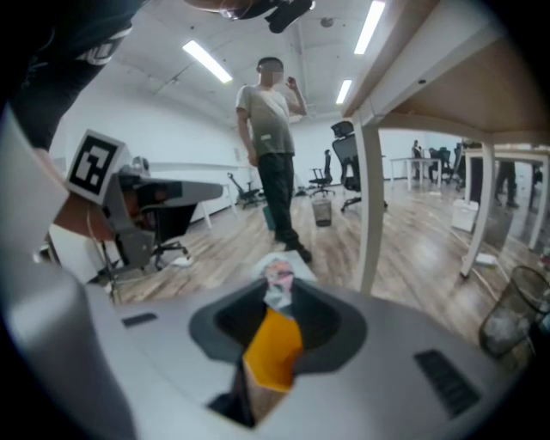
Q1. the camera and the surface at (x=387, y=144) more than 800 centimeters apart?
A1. no

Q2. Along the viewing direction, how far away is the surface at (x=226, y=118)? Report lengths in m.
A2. around 3.48 meters

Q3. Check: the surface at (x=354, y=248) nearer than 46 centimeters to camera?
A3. no

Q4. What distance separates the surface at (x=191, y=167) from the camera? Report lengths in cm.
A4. around 277 centimeters

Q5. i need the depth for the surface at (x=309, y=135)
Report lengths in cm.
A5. around 449 centimeters

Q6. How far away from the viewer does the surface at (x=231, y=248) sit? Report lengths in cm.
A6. around 128 centimeters

